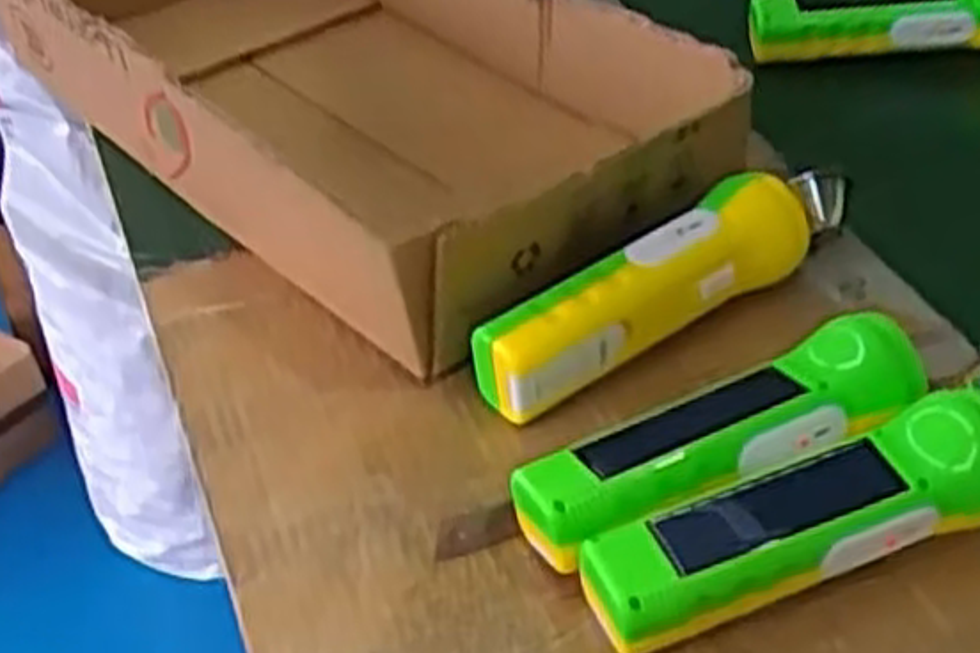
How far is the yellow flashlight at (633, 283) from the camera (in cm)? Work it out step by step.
Edges: (476, 385), (839, 181)
True size ≈ 18.4 cm
Apparent size = √((839 − 476)² + (385 − 181)²) = 416 px
Focal length ≈ 1310 px
Depth = focal length × true size / apparent size = 1310 × 18.4 / 416 = 57.9 cm
